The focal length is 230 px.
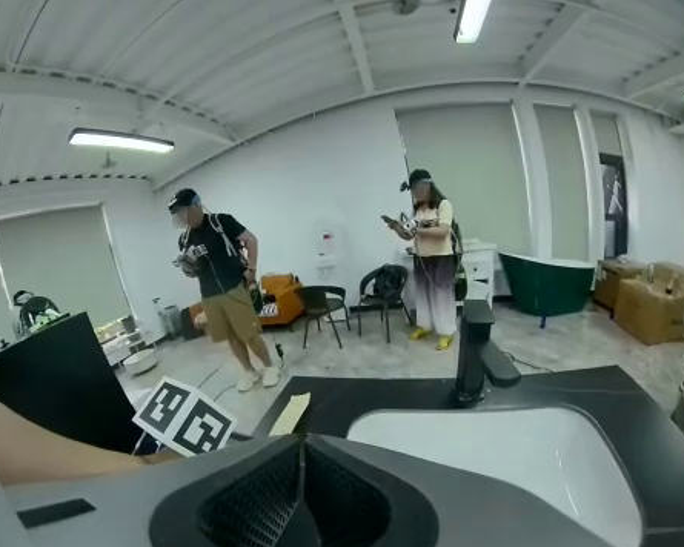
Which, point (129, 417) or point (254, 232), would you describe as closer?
point (129, 417)

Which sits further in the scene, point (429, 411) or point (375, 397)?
point (375, 397)

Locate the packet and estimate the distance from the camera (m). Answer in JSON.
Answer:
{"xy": [286, 414], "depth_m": 0.389}

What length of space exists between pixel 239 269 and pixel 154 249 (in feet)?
10.13

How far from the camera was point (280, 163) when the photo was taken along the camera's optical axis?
3018 millimetres

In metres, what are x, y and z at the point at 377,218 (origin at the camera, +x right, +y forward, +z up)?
(0.444, 2.963, 0.685)

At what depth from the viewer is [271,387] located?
173.8 cm

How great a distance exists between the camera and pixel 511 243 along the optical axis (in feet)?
9.36

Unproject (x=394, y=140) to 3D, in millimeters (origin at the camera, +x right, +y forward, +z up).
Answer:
(656, 2769, 1632)

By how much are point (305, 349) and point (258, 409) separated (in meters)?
0.89

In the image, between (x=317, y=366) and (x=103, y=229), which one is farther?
(x=103, y=229)

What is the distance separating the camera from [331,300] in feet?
8.18

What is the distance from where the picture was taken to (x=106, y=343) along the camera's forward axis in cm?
234.5

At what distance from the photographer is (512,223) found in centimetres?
280.7

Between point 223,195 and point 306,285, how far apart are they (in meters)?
1.85

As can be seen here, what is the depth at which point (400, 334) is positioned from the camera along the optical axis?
2378 millimetres

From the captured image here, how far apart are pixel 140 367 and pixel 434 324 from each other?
3.48 meters

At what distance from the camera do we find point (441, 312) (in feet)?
6.47
